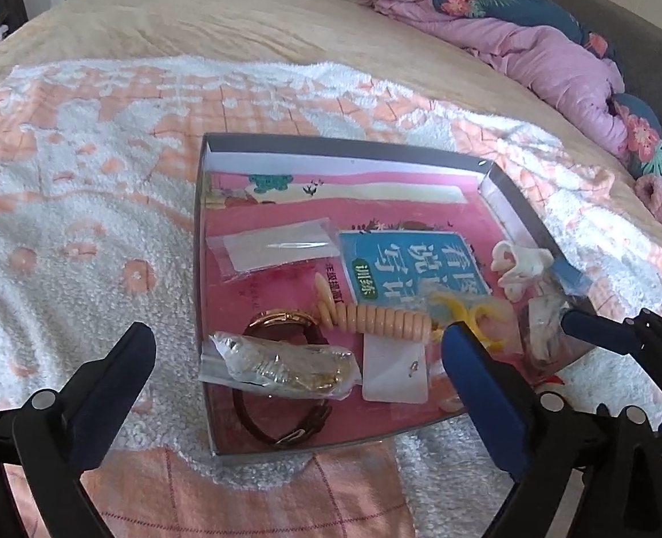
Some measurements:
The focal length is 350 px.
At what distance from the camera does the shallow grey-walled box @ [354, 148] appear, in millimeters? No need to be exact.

297 millimetres.

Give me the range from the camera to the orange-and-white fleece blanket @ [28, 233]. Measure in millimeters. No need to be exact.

186 millimetres.

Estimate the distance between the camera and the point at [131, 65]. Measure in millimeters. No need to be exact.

376 millimetres.

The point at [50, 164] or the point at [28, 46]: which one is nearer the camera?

The point at [50, 164].

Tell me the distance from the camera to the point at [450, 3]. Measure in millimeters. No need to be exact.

964 millimetres.

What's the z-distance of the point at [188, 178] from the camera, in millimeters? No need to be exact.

262 millimetres.

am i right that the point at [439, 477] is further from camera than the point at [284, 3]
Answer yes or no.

No.

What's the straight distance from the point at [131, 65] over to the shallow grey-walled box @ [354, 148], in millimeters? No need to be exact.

357 millimetres.

